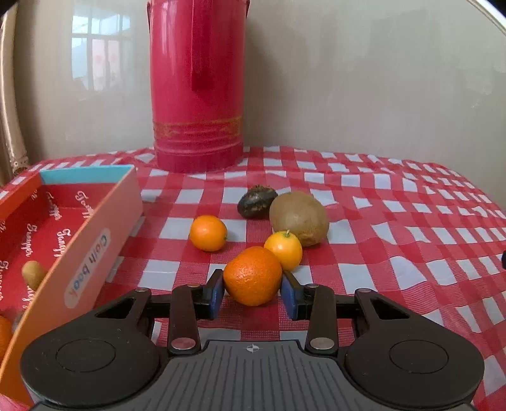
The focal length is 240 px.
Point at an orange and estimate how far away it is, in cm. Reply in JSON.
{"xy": [252, 277], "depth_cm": 13.2}
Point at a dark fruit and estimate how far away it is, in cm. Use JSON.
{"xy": [255, 203], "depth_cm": 23.5}
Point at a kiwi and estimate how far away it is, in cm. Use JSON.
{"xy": [296, 211], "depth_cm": 20.2}
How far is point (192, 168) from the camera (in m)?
0.326
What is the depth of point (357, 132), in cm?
44.4
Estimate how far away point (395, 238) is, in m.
0.229
